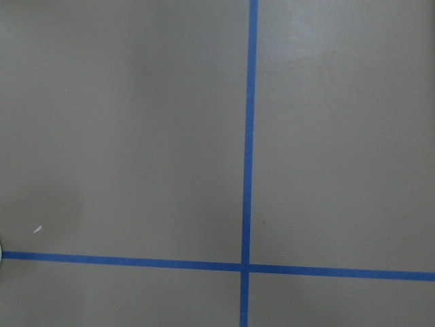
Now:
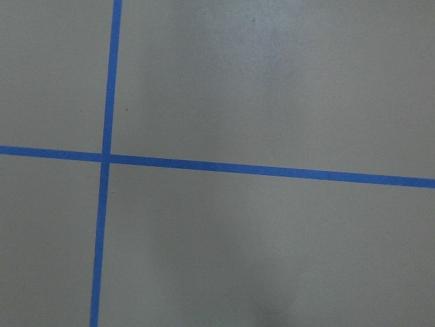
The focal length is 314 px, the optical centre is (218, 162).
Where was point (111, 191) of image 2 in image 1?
[251, 298]
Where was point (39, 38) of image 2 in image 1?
[177, 159]
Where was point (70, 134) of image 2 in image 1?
[210, 246]
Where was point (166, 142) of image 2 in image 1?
[302, 251]
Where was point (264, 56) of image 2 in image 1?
[393, 168]
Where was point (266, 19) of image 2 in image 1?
[394, 133]
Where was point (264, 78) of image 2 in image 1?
[395, 188]
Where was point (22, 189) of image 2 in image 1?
[166, 298]
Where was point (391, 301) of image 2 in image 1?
out of view
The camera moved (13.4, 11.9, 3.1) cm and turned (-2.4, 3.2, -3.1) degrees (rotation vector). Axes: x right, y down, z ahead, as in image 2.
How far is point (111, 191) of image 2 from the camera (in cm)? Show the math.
Match in image 1: (251, 298)
Lens distortion: small
Without the rotation = (251, 298) rotated by (2.4, -3.2, 3.1) degrees = (226, 283)
Disparity in x = 226 - 111 = 115 px
Pixels from centre = 226 - 218 = 8 px
Depth = (focal length * move right - pixels from centre * move ahead) / disparity = (314 * 13.4 - 8 * 3.1) / 115 = (4207.6 - 24.8) / 115 = 4182.8 / 115 = 36.4 cm
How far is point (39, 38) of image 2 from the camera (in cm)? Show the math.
Match in image 1: (177, 159)
Lens distortion: small
Without the rotation = (177, 159) rotated by (2.4, -3.2, 3.1) degrees = (160, 143)
Disparity in x = 160 - 39 = 121 px
Pixels from centre = 160 - 218 = -58 px
Depth = (focal length * move right - pixels from centre * move ahead) / disparity = (314 * 13.4 - (-58) * 3.1) / 121 = (4207.6 - (-179.8)) / 121 = 4387.4 / 121 = 36.3 cm
